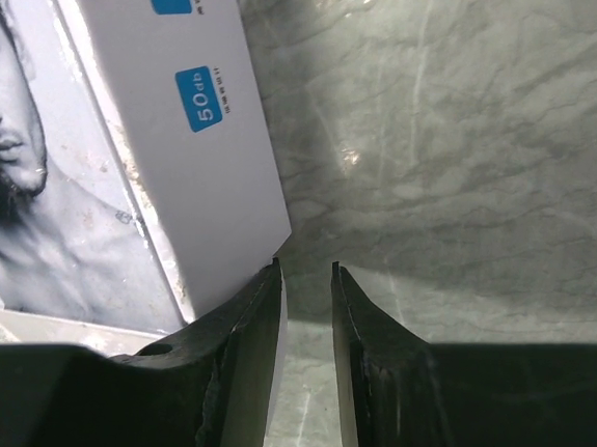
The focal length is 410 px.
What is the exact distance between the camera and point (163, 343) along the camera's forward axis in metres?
0.081

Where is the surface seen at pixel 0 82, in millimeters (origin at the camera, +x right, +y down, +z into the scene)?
(-73, -34, 103)

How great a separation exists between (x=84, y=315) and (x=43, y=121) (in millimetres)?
62

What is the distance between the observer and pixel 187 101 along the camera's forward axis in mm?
112

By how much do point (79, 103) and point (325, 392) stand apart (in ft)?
0.547

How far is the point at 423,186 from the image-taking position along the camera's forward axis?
0.434ft

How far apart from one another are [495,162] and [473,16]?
41 mm

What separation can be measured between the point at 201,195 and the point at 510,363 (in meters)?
0.098

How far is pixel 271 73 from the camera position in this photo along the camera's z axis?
0.136m

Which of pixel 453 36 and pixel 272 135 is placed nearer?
pixel 453 36

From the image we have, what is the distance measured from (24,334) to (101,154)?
9.1 centimetres

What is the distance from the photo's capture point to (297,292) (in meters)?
0.178

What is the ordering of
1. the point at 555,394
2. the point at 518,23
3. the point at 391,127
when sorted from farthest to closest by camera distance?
the point at 391,127 → the point at 518,23 → the point at 555,394

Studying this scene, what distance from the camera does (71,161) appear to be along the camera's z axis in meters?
0.106

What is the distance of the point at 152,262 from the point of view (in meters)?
0.109

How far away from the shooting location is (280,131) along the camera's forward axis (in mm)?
145

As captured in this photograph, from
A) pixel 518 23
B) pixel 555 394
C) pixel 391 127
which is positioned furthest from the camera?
pixel 391 127

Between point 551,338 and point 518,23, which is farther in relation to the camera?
point 551,338

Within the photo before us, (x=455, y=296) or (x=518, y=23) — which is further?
(x=455, y=296)

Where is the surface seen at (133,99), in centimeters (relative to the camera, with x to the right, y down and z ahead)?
(-3.8, -2.9, 9.7)

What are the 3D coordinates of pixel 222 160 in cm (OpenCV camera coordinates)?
(-2.3, -1.9, 12.5)

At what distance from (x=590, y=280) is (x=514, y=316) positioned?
0.090 feet

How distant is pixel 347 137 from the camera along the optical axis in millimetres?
136
